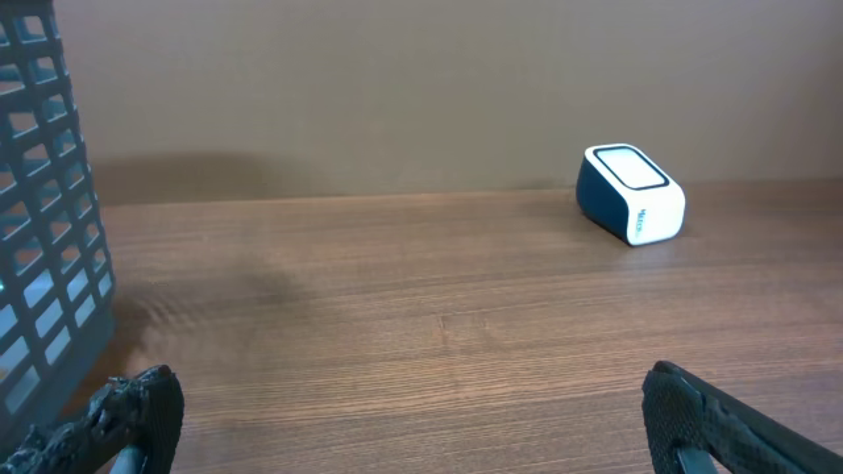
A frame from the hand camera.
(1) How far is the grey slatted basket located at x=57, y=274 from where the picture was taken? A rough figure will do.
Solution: 11 inches.
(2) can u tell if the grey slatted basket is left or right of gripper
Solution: Left.
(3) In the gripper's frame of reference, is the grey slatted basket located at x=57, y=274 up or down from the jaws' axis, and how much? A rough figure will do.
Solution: Down: 3 inches.
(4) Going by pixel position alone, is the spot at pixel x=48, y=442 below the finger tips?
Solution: Yes.
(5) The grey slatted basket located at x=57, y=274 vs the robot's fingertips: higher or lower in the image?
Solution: Higher.
